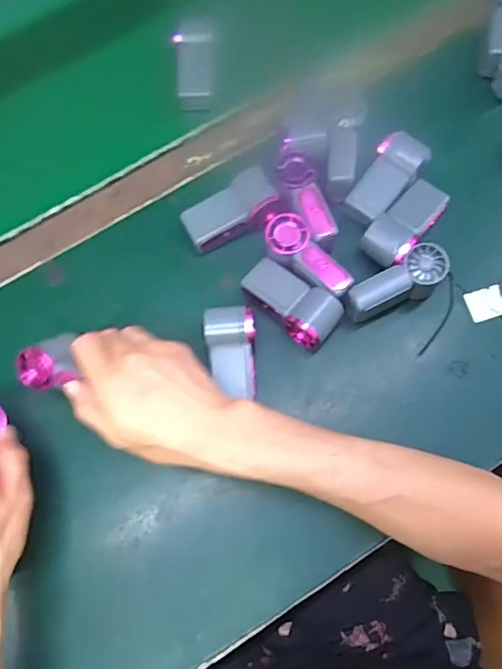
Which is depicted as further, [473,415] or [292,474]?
[473,415]

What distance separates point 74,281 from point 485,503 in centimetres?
41.9

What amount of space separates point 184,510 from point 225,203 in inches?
11.40

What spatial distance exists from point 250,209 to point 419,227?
16.0 cm

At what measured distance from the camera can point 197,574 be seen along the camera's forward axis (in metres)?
0.430

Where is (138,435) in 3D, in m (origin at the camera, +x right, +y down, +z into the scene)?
(-0.082, 0.075, 0.375)

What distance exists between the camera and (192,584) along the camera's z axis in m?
0.427

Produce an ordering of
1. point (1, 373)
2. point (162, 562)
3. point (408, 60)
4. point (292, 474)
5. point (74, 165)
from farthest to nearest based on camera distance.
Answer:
1. point (74, 165)
2. point (408, 60)
3. point (1, 373)
4. point (162, 562)
5. point (292, 474)

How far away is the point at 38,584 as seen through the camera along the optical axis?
1.457 ft

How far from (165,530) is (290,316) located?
0.221 metres

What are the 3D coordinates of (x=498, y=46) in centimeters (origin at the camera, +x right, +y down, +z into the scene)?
(24.9, -28.4, 54.6)

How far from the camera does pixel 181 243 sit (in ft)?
1.730

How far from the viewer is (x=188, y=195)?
551mm

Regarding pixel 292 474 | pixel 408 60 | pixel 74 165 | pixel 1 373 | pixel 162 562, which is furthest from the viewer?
pixel 74 165

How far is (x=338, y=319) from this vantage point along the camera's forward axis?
18.55 inches

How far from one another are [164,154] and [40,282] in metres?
0.188

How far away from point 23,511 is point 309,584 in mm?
241

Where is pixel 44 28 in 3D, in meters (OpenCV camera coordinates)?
(-0.248, -0.363, 0.688)

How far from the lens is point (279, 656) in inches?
19.03

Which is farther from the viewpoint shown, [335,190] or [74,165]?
[74,165]

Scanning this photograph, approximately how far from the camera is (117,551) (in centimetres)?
44.3

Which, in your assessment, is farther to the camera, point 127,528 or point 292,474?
point 127,528

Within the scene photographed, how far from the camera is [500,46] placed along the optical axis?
1.794 ft
